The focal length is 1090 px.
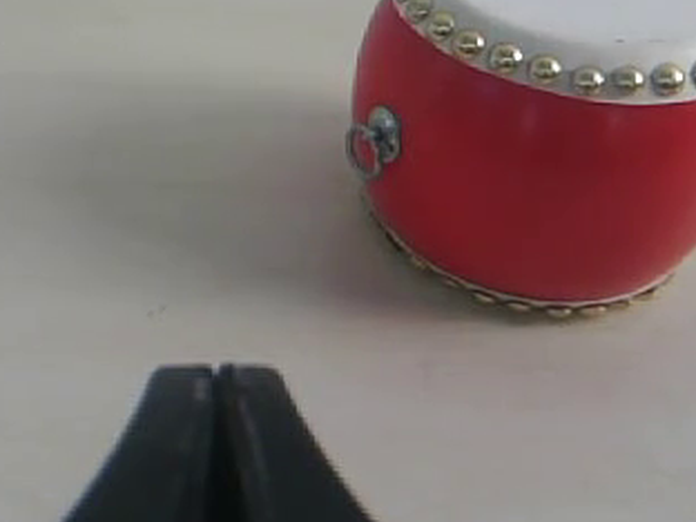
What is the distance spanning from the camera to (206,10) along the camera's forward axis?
22.09 inches

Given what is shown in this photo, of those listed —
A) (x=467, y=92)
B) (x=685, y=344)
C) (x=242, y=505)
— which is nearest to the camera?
(x=242, y=505)

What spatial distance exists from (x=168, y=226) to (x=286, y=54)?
149 mm

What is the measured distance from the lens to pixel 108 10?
0.550 metres

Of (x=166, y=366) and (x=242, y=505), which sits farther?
(x=166, y=366)

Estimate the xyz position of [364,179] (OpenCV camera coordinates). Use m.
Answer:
(0.006, -0.030, 0.403)

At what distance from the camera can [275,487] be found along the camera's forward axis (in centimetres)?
9.1

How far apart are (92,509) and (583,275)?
1.008ft

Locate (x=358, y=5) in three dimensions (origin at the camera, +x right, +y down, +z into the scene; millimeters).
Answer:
(6, -137, 583)

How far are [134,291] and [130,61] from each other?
0.539 feet

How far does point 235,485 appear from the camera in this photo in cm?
9.4

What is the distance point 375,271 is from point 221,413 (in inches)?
12.34

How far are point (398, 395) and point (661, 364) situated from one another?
95 millimetres

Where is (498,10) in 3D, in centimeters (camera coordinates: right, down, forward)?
(4.8, -8.0, 35.2)

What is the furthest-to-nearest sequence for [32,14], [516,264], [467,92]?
[32,14] > [516,264] > [467,92]

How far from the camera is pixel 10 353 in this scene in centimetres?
36.1

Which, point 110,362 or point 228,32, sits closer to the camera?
point 110,362

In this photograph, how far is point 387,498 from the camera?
339mm

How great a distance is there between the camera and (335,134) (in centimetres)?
48.4

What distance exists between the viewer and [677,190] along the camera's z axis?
1.174 ft

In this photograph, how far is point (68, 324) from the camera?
1.228 ft

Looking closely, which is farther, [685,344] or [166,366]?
[685,344]

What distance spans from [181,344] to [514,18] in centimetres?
15.3
